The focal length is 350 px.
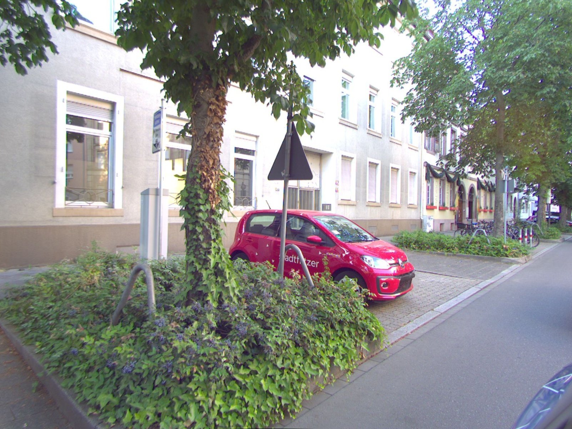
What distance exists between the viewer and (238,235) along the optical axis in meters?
7.19

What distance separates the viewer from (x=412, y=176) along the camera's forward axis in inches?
865

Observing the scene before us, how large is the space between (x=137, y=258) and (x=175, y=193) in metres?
4.23

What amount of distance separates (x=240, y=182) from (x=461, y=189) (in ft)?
99.4

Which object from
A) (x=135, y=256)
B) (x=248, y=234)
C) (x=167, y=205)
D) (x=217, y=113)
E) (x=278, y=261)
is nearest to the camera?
(x=217, y=113)

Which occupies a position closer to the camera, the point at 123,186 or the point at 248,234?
the point at 248,234

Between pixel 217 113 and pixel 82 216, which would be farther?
pixel 82 216

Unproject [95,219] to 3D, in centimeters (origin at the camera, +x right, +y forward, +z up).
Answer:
(-441, 800, -11)

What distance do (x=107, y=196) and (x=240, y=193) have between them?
6.12 m

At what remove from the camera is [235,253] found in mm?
7328

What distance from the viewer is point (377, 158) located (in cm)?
1814

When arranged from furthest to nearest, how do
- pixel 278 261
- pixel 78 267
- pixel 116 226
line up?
pixel 116 226
pixel 278 261
pixel 78 267

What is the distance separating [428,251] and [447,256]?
99cm

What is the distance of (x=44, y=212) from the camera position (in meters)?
7.21

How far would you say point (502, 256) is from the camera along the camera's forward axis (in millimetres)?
11498

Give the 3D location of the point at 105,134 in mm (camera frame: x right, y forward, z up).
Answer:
(-4329, 8298, 1847)

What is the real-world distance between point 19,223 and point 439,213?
2432cm

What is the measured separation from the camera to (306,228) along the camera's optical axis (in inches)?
277

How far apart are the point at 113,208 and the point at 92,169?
992 millimetres

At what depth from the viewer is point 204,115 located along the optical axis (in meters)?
3.22

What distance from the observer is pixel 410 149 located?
2128 centimetres

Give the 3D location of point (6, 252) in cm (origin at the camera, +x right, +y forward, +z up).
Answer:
(-545, 668, -71)

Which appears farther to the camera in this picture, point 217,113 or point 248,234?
point 248,234
